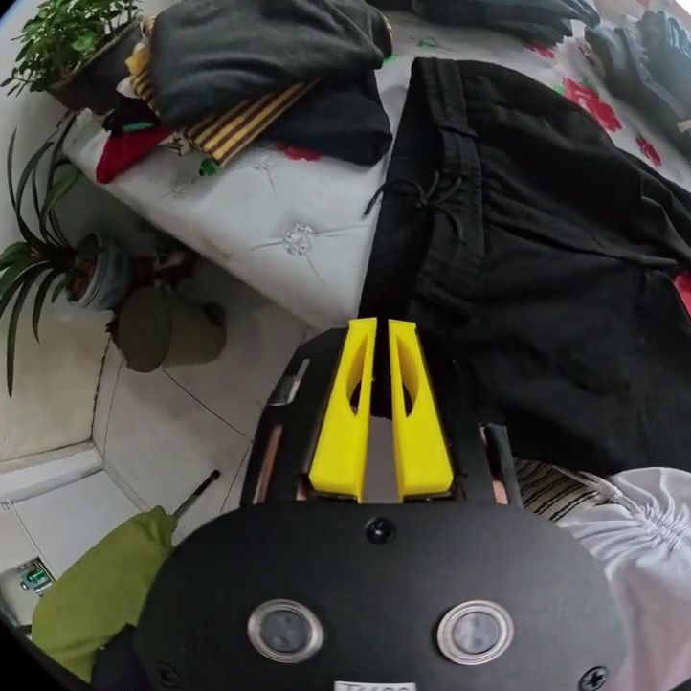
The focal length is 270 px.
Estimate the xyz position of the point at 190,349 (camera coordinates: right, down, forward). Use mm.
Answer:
(-638, 27, 1029)

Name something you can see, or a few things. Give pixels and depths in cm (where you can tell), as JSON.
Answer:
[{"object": "pants", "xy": [537, 256], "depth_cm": 24.8}, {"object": "person", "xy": [690, 544]}, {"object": "plant", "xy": [87, 8]}]

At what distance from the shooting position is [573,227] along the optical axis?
0.796ft

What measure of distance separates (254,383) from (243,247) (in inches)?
41.65

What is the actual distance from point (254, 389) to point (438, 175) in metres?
1.229

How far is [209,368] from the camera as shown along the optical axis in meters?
1.303

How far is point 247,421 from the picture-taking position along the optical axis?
1288 millimetres

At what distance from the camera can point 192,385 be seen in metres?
1.314

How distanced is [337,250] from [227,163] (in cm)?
21.8

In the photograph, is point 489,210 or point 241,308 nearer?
point 489,210

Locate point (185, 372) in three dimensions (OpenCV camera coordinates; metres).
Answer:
(-0.851, 0.154, 1.311)

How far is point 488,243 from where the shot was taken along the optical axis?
0.264 meters

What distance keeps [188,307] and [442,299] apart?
3.521 ft

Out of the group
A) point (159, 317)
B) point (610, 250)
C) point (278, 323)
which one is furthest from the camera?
point (278, 323)

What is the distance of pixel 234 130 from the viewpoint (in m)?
0.262

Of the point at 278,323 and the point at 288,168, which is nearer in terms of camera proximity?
the point at 288,168

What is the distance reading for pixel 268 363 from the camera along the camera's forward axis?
1275 millimetres

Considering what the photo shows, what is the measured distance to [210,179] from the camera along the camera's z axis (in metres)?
0.319
